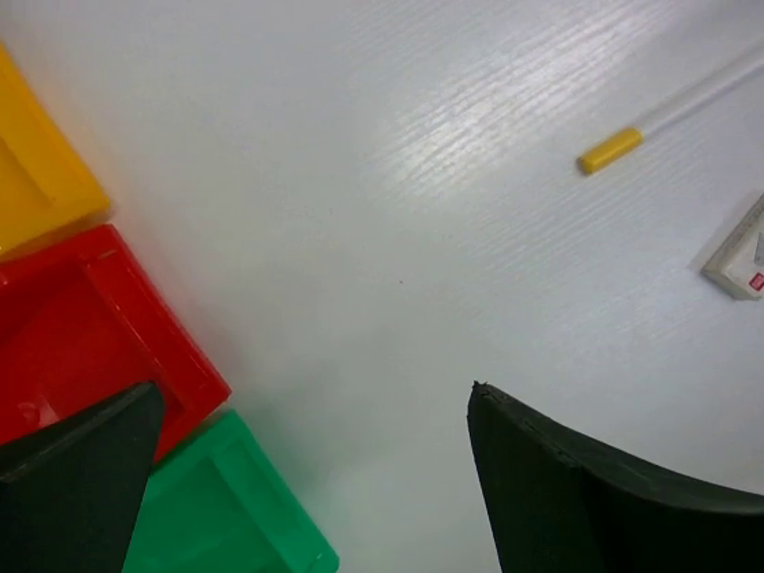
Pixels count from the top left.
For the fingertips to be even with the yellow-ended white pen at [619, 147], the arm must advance 183 mm.
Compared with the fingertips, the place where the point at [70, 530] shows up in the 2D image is lower.
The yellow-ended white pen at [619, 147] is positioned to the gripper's right.
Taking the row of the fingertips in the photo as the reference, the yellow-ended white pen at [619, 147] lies above it.
